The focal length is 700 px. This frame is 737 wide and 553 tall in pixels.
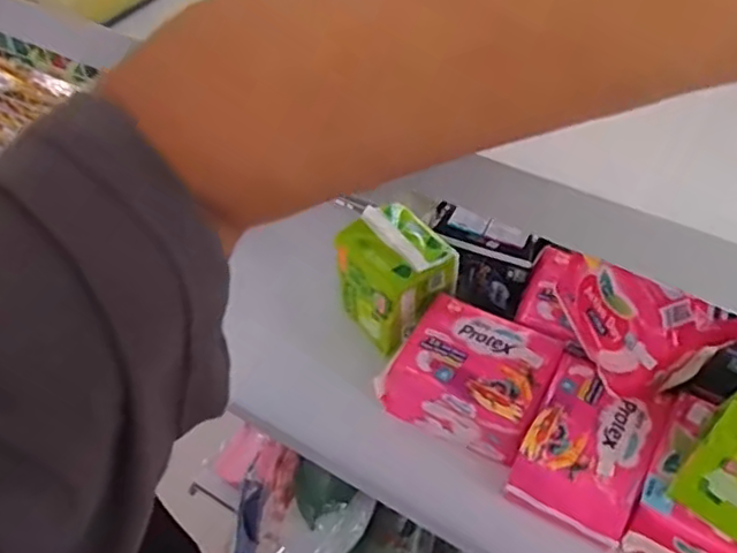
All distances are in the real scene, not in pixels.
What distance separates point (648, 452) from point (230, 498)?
0.689m

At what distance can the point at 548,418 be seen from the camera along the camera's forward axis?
0.564 metres

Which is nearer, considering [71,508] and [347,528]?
[71,508]

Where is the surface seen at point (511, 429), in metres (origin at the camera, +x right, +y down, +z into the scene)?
(0.119, 0.127, 0.578)

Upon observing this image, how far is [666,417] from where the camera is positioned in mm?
562

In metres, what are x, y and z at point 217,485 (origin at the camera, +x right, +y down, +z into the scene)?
(-0.227, 0.314, 1.047)

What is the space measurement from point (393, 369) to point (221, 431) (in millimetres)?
500

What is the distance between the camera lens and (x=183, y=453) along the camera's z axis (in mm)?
1015

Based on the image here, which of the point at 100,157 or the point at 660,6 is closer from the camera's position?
the point at 660,6

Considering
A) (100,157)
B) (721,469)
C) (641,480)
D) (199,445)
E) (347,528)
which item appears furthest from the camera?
(199,445)

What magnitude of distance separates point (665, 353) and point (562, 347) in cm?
10.7

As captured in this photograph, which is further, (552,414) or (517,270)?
(517,270)

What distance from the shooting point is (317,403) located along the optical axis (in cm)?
96.4

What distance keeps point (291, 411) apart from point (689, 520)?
1.866 feet

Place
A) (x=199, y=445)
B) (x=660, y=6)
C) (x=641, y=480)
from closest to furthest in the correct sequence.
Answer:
(x=660, y=6), (x=641, y=480), (x=199, y=445)

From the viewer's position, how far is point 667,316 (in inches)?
20.82

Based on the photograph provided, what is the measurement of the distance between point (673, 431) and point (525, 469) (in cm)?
12.1

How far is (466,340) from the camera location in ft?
2.043

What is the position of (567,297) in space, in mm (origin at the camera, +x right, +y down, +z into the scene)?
(175, 19, 613)

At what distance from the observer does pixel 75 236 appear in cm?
22.0

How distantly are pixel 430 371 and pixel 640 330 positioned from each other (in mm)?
176

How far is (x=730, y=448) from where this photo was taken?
1.503 feet

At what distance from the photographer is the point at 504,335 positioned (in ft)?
2.027
